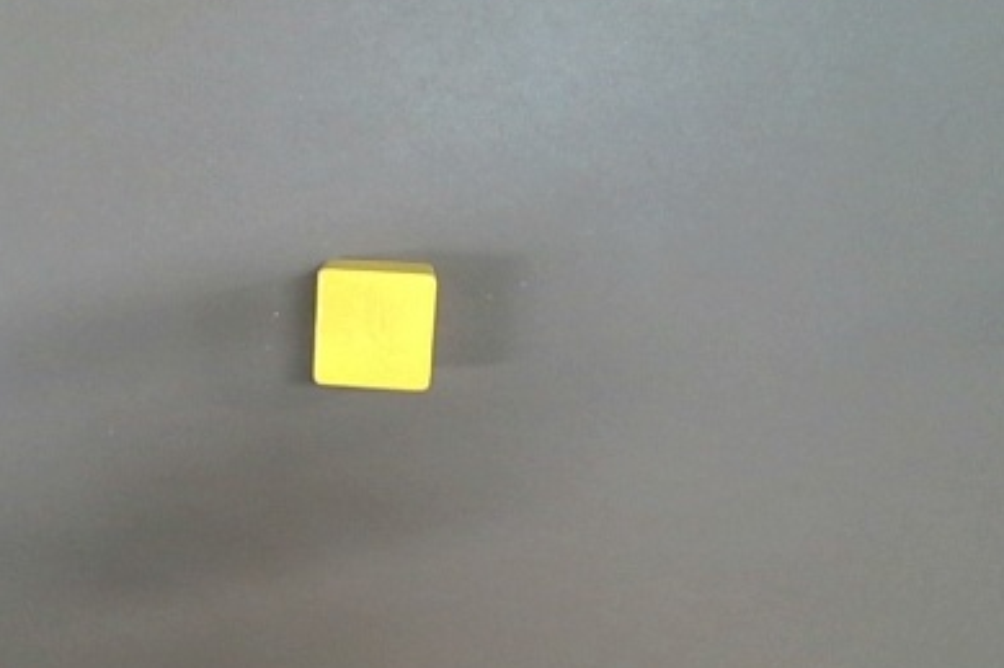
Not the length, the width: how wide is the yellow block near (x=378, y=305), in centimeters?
5.1 centimeters.
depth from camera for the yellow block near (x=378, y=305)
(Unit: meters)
0.431 meters.
